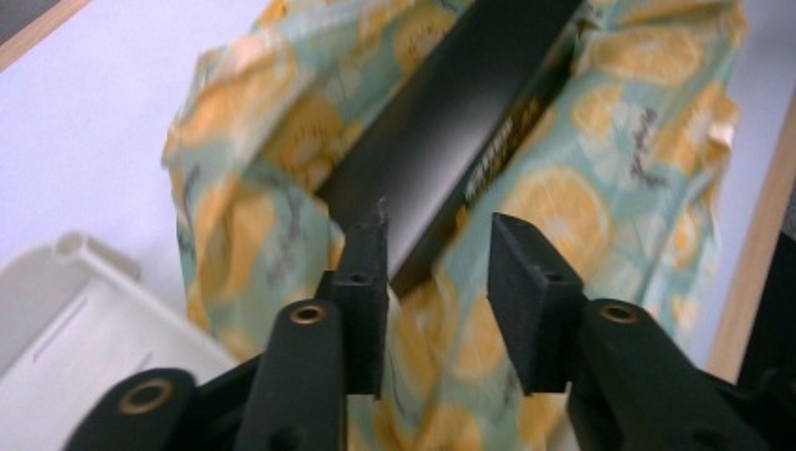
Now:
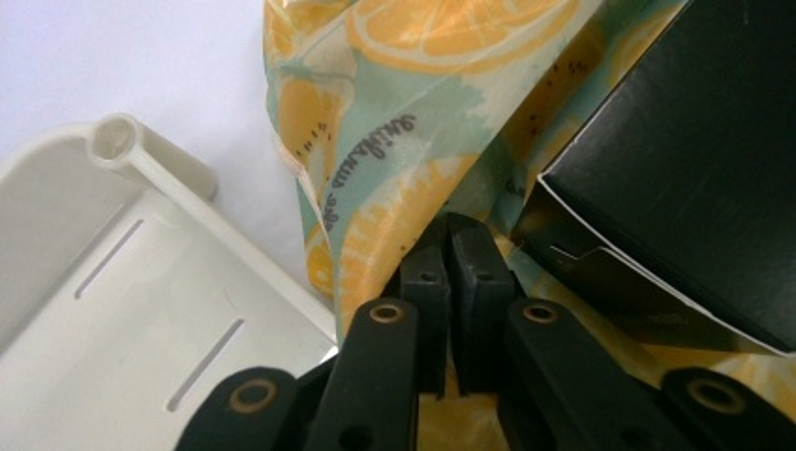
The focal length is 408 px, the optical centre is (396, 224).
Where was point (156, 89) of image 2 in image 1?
[102, 213]
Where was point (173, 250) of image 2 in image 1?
[109, 316]
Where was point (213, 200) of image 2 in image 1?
[138, 278]
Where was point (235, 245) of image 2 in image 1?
[141, 292]
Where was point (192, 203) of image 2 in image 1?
[116, 273]
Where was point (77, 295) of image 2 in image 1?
[36, 359]
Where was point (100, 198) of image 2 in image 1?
[58, 286]
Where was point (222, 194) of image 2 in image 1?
[144, 274]
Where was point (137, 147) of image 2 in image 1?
[86, 247]
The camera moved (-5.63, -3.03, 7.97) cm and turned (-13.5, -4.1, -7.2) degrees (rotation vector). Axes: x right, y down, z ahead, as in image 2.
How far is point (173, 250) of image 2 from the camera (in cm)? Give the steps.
Same point in image 1: (109, 316)
Lens distortion: small
Without the rotation = (109, 316) rotated by (13.5, 4.1, 7.2) degrees = (151, 184)
Shift in y = 184 - 250 = -66 px
Pixels from centre = 184 - 224 = -40 px
Depth = (focal length × move down - pixels from centre × move ahead) / shift = (408 × (-3.03) - (-40) × 7.97) / (-66) = (-1236.24 - (-318.8)) / (-66) = -917.44 / (-66) = 13.9 cm
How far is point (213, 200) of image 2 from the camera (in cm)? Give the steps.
Same point in image 1: (138, 278)
Lens distortion: small
Without the rotation = (138, 278) rotated by (13.5, 4.1, 7.2) degrees = (177, 151)
Shift in y = 151 - 200 = -49 px
Pixels from centre = 151 - 224 = -73 px
Depth = (focal length × move down - pixels from centre × move ahead) / shift = (408 × (-3.03) - (-73) × 7.97) / (-49) = (-1236.24 - (-581.81)) / (-49) = -654.43 / (-49) = 13.4 cm
